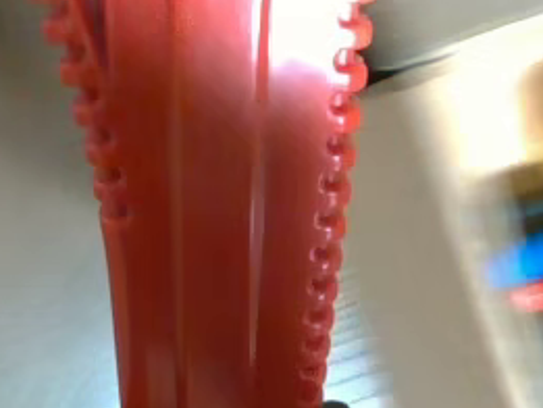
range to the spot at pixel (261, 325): 2.8in.
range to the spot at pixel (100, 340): 8.8in.
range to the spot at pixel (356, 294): 9.6in.
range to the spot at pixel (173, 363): 2.8in.
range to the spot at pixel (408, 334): 8.5in.
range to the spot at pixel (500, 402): 6.8in.
